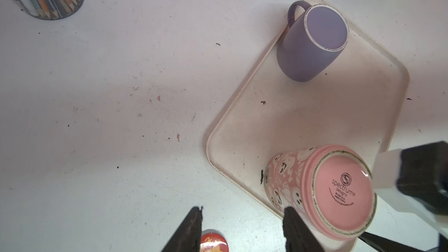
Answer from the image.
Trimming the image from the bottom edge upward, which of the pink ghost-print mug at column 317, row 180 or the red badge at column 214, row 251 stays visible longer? the pink ghost-print mug
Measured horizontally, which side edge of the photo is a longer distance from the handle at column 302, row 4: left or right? left
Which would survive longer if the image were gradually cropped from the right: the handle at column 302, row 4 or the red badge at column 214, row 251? the red badge
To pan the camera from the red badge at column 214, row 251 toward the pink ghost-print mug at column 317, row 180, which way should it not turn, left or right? left
